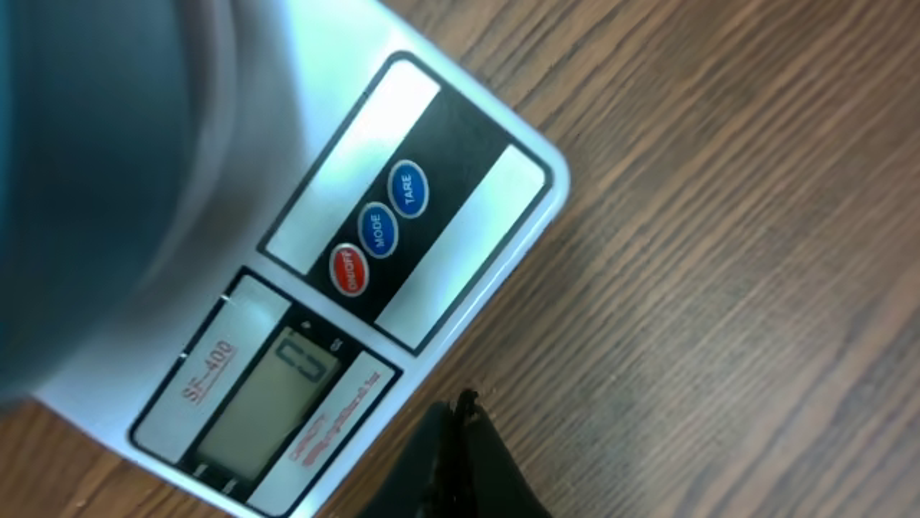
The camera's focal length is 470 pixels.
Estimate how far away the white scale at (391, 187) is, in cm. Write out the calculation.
Actual size ≈ 15.1 cm
Opposite edges: (116, 450), (432, 46)
Size in the image = √((432 − 116)² + (450 − 46)²) = 513 px
Distance = focal length × actual size / size in the image = 470 × 15.1 / 513 = 13.8 cm
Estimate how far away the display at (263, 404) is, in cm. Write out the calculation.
Actual size ≈ 2.1 cm
Opposite edges: (240, 388), (297, 428)
Size in the image = √((297 − 240)² + (428 − 388)²) = 70 px
Distance = focal length × actual size / size in the image = 470 × 2.1 / 70 = 14.1 cm
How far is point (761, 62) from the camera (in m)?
0.14
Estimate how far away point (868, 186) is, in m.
0.14
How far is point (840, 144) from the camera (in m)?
0.14
